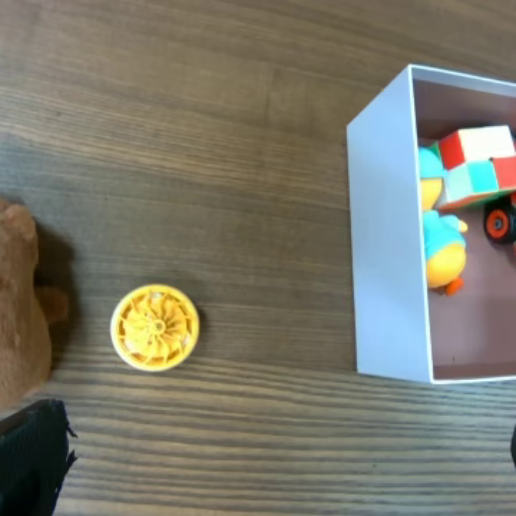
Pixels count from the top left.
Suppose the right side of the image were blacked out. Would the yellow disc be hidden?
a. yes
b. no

b

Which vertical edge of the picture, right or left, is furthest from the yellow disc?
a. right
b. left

a

